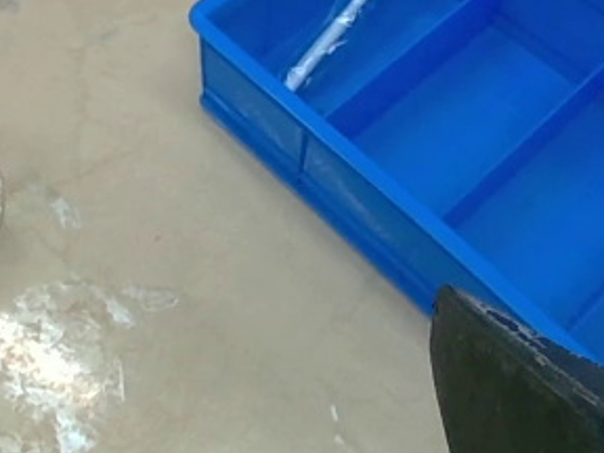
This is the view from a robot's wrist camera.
> Please determine whether the spot at column 514, row 430 is closer to the camera than the spot at column 168, row 15.
yes
> How far back from the lens is the spot at column 189, row 428 in mm?
Its depth is about 431 millimeters.
> What distance is the spot at column 120, row 441 from the camera at in mm?
425 millimeters from the camera.
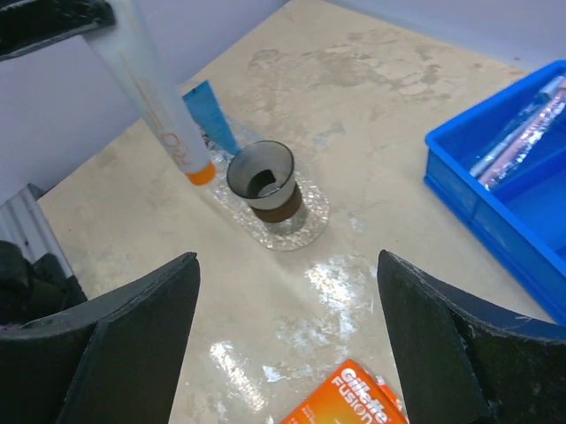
> Please determine whether the spot at column 233, row 386 is closer to the camera than the spot at column 263, row 78.
yes
> How far back from the lens is the spot at column 277, row 274 in mm?
Its depth is about 455 millimeters.
> What distance is the spot at column 66, row 300 from the camera at in mm?
501 millimeters from the camera.
